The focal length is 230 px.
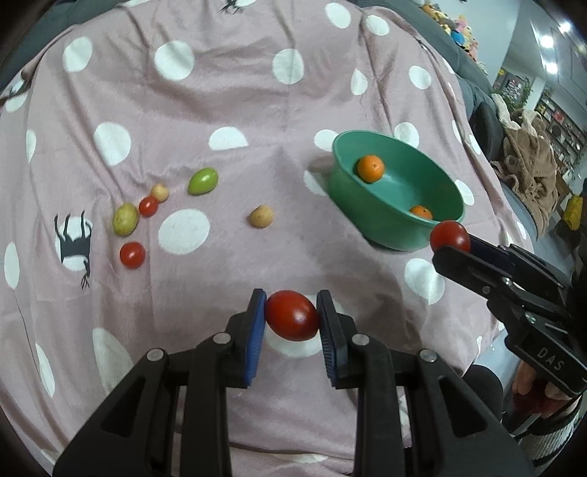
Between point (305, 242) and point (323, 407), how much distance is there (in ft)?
0.572

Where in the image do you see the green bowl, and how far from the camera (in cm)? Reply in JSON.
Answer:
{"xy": [367, 209], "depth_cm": 23.3}

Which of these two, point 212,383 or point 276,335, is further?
point 276,335

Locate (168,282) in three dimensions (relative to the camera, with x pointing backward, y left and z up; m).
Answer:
(-0.212, 0.133, -0.044)

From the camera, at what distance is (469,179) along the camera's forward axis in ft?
1.402

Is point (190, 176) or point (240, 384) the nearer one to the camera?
point (240, 384)

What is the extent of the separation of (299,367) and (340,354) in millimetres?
103

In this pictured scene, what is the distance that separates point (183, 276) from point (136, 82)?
12.00 inches

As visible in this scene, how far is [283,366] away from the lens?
15.5 cm

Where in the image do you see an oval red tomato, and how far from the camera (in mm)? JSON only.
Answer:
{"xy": [292, 320], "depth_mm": 105}

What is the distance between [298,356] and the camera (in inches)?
6.20

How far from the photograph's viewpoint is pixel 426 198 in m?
0.334

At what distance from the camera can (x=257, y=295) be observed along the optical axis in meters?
0.113

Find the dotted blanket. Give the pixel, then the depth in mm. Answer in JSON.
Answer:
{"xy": [235, 92], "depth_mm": 306}

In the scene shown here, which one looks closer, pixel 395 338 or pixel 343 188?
pixel 395 338

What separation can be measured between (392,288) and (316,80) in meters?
0.405

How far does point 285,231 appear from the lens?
0.267m

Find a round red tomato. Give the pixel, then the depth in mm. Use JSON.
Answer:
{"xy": [449, 236], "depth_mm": 112}

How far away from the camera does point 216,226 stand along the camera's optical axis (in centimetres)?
26.6

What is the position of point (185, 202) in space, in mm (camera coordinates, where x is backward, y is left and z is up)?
(-283, 149, 52)

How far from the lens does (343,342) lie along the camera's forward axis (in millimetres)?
80
